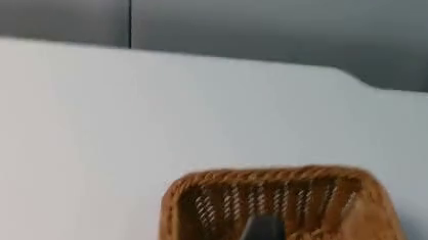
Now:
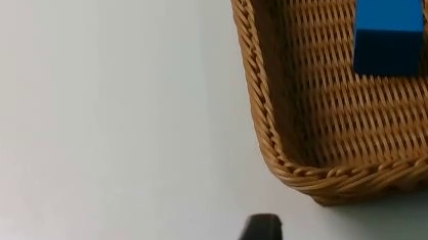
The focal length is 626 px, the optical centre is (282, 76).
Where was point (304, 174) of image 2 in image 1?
out of view
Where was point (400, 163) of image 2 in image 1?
out of view
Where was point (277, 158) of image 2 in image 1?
out of view
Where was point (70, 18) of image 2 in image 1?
out of view
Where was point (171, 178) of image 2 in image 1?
out of view
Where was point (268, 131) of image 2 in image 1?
out of view
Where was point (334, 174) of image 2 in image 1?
out of view
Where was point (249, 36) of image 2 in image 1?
out of view
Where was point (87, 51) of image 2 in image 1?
out of view
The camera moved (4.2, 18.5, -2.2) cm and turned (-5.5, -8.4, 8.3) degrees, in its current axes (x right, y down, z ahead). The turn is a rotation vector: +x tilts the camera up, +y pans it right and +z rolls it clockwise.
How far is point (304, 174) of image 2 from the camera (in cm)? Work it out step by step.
In image 1: out of view, so can't triangulate
Estimated depth ≈ 38.6 cm
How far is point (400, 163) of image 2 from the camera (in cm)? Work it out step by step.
In image 1: out of view, so can't triangulate
Estimated depth ≈ 38.9 cm
